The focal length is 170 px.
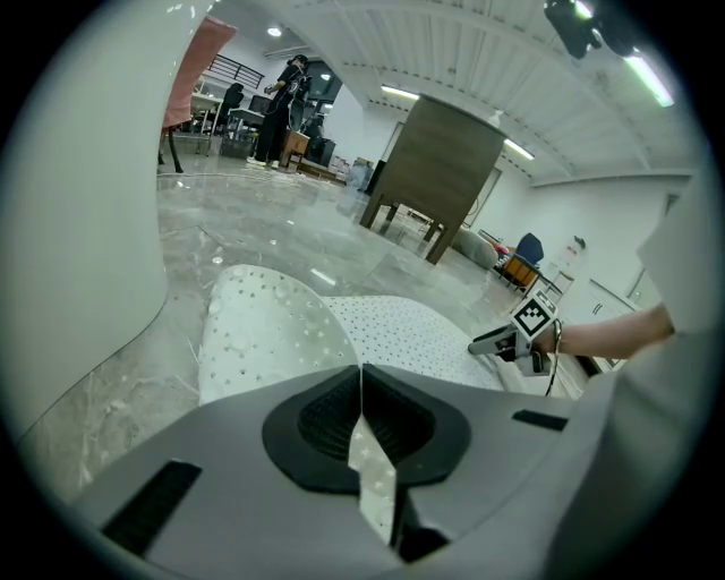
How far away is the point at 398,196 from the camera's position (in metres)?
0.762

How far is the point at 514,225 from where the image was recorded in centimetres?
384.3

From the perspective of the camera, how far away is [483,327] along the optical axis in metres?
0.473

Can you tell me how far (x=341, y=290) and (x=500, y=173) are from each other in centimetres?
600.0

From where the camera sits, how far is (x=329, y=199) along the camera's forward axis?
3.858 ft

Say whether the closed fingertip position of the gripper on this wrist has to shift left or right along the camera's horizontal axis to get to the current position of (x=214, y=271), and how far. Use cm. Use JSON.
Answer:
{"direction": "left", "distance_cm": 25.2}

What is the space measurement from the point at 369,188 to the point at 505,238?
429.8 cm

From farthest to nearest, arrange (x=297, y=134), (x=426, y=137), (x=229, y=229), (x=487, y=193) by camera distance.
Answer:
(x=487, y=193) > (x=297, y=134) > (x=426, y=137) > (x=229, y=229)

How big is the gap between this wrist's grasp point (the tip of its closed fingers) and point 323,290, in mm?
227

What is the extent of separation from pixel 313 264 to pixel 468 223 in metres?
5.618

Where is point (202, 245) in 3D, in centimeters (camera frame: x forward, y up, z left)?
(26.8, 8.0, 31.9)

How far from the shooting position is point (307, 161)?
374.6cm

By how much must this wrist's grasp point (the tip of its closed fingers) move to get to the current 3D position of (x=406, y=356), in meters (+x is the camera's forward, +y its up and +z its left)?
(0.148, -0.062, -0.066)

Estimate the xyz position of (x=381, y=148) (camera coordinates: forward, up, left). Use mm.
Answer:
(4336, 4116, -645)

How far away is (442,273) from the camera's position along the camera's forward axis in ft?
2.526

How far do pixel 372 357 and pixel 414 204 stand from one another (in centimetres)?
75.5

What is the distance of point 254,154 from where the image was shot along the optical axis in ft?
7.298

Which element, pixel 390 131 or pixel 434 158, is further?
pixel 390 131

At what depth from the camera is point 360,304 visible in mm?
324

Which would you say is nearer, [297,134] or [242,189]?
[242,189]

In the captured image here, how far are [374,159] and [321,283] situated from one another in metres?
5.693

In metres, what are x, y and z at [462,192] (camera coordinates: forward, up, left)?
(0.653, 0.425, -0.469)

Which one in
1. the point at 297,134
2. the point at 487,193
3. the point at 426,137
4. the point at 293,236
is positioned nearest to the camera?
the point at 293,236

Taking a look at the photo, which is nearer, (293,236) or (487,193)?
(293,236)

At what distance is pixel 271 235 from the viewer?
0.412m

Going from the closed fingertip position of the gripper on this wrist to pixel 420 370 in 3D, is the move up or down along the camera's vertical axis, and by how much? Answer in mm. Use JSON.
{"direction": "down", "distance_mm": 82}

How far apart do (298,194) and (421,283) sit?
925 millimetres
